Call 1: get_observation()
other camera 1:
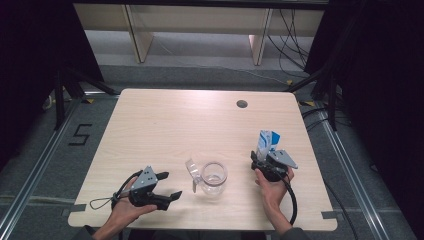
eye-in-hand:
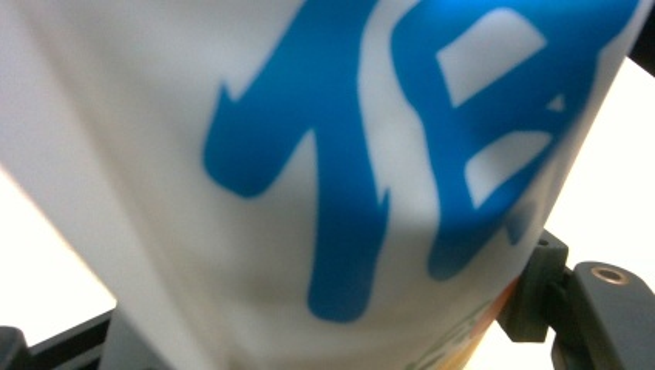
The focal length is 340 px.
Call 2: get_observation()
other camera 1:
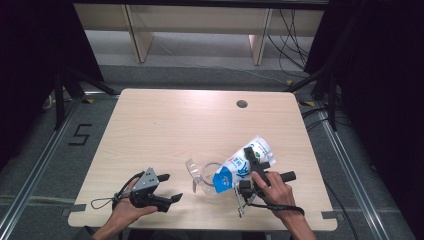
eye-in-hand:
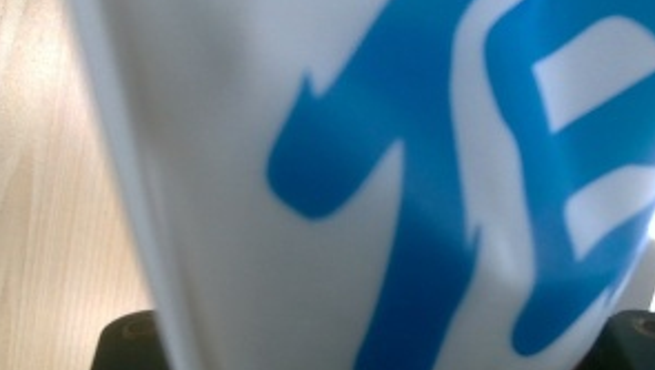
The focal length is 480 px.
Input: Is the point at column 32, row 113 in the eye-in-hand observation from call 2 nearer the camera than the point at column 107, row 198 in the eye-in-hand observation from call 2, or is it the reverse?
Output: point at column 32, row 113 in the eye-in-hand observation from call 2
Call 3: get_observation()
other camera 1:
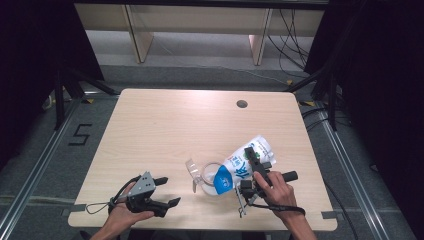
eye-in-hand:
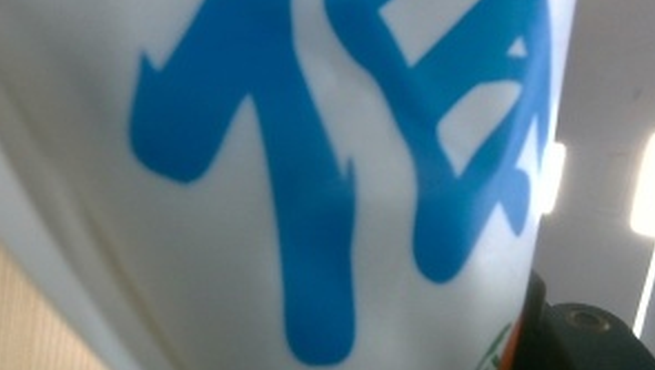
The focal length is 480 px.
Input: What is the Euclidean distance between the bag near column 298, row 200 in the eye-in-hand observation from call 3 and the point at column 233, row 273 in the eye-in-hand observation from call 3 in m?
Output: 0.012
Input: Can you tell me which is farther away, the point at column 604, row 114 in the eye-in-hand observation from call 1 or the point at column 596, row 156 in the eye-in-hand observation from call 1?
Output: point at column 604, row 114 in the eye-in-hand observation from call 1
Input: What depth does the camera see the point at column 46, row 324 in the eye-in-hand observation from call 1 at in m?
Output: 0.136
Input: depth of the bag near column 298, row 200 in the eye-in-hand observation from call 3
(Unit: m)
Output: 0.057
